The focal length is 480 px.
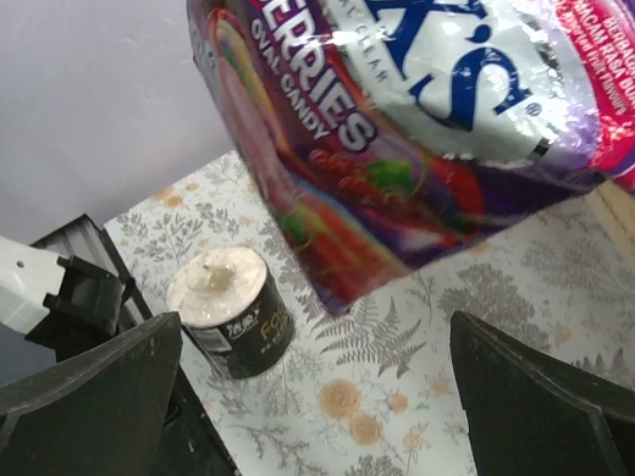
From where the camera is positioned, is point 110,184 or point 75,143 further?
point 110,184

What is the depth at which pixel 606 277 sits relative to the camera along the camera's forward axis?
48.9 cm

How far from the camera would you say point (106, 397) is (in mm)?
96

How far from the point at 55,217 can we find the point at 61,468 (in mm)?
741

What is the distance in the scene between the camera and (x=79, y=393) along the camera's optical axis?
0.085 metres

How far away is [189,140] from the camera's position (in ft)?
2.592

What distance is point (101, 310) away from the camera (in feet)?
1.483

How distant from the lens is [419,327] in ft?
1.626

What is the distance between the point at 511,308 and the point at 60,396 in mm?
476

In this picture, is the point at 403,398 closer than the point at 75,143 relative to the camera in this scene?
Yes

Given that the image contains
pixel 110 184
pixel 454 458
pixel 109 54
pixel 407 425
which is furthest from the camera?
pixel 110 184

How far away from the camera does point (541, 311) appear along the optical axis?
0.478 meters

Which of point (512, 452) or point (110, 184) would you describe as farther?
point (110, 184)

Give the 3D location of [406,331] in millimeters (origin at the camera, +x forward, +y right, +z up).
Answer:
(495, 92, -98)

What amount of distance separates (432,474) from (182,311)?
262 mm

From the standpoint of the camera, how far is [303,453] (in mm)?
430

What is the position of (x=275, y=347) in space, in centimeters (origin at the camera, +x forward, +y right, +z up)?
(48.4, -4.3, -11.2)

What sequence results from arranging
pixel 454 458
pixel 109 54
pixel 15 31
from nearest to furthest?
pixel 454 458, pixel 15 31, pixel 109 54

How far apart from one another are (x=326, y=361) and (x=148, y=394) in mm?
386

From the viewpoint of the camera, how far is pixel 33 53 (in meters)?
0.606

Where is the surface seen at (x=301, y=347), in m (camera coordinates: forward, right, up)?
(0.509, -0.018, -0.117)

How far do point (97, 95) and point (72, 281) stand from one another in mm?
338

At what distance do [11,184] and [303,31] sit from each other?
2.277ft
